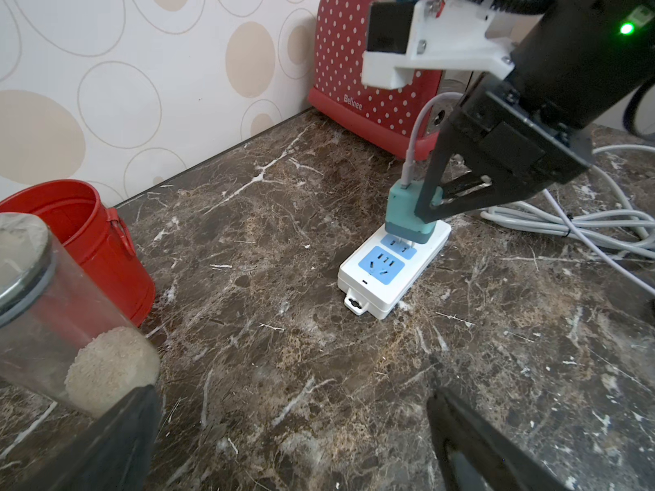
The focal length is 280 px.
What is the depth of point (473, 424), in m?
0.07
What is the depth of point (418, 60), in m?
0.17
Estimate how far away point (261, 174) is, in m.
0.43
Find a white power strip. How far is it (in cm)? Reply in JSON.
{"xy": [380, 271], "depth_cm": 26.6}
